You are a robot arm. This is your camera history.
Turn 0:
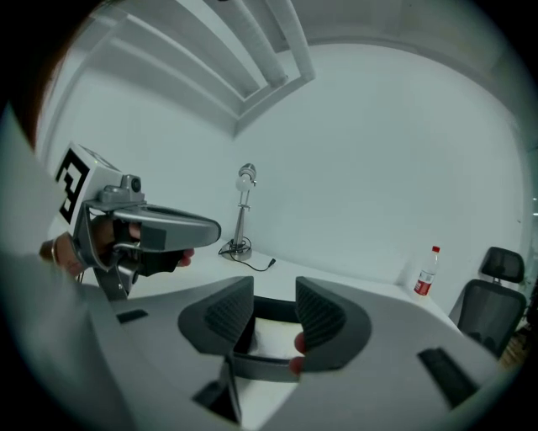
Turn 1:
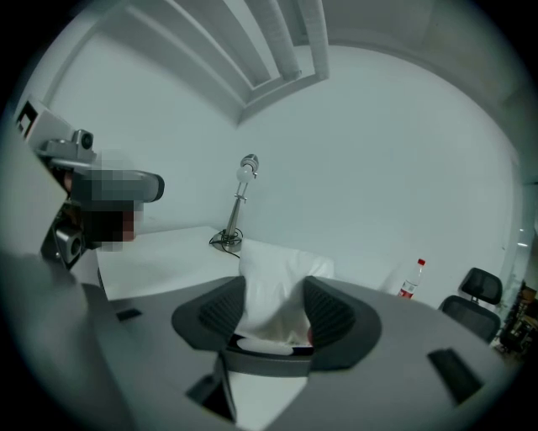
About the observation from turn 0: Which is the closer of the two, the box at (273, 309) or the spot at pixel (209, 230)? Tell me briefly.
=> That would be the spot at pixel (209, 230).
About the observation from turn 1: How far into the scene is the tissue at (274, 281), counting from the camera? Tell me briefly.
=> 10.6 centimetres.
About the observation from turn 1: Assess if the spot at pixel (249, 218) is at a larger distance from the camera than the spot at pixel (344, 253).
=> Yep
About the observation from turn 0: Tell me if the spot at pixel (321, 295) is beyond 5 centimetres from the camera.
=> Yep
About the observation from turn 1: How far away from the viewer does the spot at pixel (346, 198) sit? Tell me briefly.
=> Looks like 51.8 centimetres.
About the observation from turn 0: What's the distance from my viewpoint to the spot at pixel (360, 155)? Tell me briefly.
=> I'd estimate 47.2 centimetres.
